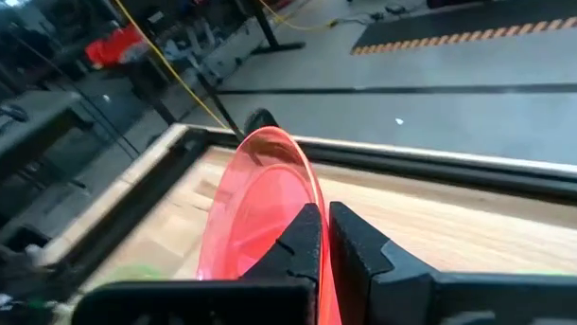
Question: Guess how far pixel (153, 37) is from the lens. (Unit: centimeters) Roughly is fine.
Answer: 189 centimeters

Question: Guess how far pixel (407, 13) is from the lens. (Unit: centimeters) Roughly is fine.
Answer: 255 centimeters

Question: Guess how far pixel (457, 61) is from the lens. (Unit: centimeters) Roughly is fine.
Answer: 182 centimeters

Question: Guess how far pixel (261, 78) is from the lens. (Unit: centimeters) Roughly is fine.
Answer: 283 centimeters

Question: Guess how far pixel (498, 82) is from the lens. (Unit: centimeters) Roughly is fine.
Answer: 157 centimeters

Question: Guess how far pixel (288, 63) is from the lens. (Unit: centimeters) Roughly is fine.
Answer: 283 centimeters

